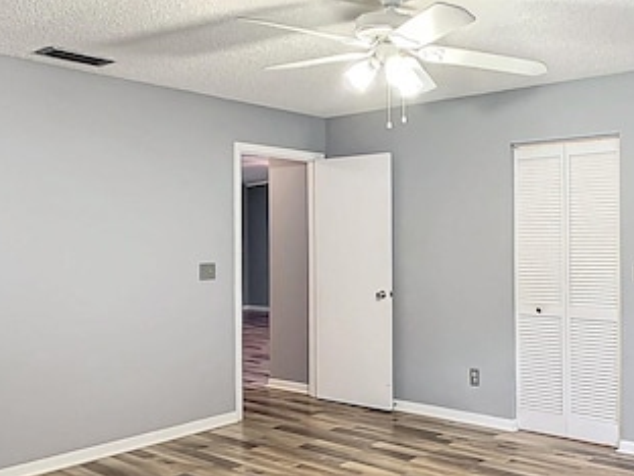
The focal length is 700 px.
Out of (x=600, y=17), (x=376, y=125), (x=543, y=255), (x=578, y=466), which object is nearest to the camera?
(x=600, y=17)

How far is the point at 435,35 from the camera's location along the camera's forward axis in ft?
8.77

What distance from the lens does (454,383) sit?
535 centimetres

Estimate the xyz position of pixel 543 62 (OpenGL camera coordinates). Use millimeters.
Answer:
(1391, 1083, -4102)

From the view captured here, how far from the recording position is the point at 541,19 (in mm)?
3278

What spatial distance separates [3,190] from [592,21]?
3464 mm

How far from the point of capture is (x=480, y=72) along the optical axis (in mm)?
4358

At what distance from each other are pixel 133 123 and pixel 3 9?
155 centimetres

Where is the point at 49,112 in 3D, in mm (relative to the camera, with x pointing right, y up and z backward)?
(-1616, 780, -4641)

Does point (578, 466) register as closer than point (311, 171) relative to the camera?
Yes

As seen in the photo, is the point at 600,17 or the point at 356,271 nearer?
the point at 600,17

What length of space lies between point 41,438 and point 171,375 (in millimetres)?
929

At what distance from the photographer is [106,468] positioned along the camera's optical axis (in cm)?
464

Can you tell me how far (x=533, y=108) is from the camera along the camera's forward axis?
479 centimetres

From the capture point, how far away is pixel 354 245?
5.91 meters

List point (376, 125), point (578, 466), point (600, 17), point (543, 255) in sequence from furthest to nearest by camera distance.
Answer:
point (376, 125) → point (543, 255) → point (578, 466) → point (600, 17)

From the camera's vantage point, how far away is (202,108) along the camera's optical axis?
5.41 m

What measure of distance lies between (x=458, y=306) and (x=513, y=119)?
1495mm

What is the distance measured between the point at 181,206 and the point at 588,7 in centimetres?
325

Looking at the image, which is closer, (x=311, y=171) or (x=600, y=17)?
(x=600, y=17)

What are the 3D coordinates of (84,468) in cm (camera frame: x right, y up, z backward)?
(-140, -142, -466)

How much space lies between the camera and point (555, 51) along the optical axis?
387 cm

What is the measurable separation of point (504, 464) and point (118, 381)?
102 inches
